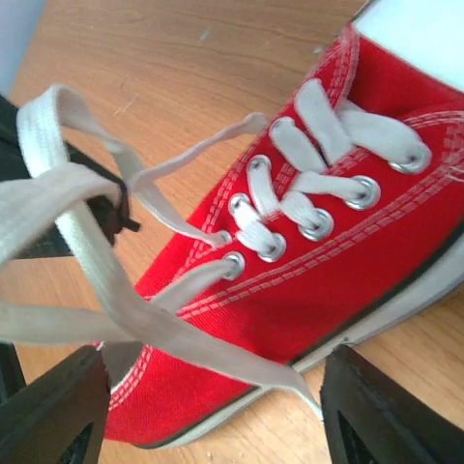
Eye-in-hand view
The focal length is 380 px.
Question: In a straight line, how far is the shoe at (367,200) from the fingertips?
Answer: Around 6.4 centimeters, I'd say.

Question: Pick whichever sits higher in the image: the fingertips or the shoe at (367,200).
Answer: The shoe at (367,200) is higher in the image.

